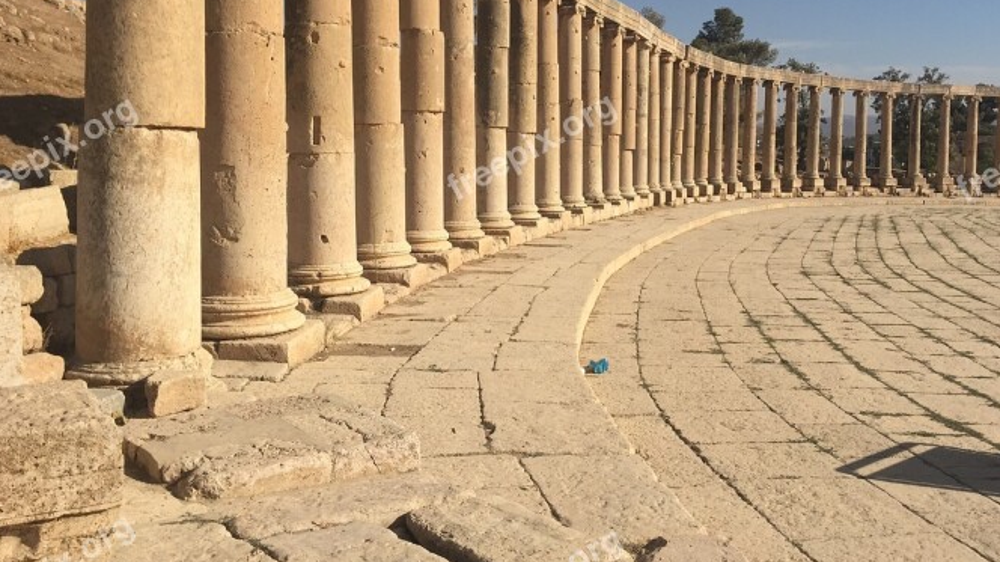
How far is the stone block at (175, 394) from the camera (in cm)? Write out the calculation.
Edges: (144, 392), (208, 392)
Physical span ≈ 37.7 cm
Apparent span = 208 - 144 = 64 px
Focal length ≈ 920 px
Distance from the camera = focal length · physical span / apparent span = 920 · 37.7 / 64 = 541.9 cm
